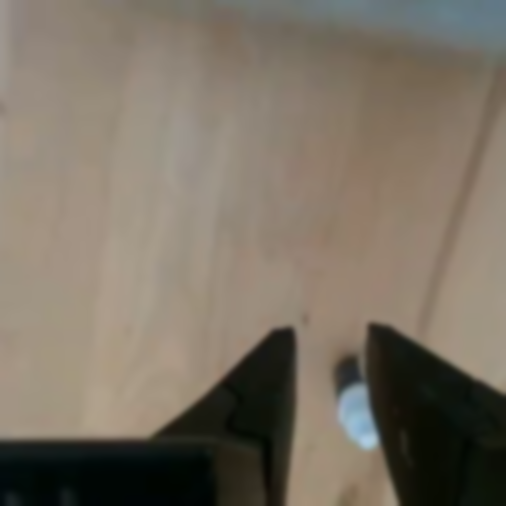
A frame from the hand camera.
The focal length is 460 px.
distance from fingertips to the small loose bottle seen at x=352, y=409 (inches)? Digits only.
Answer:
3.1
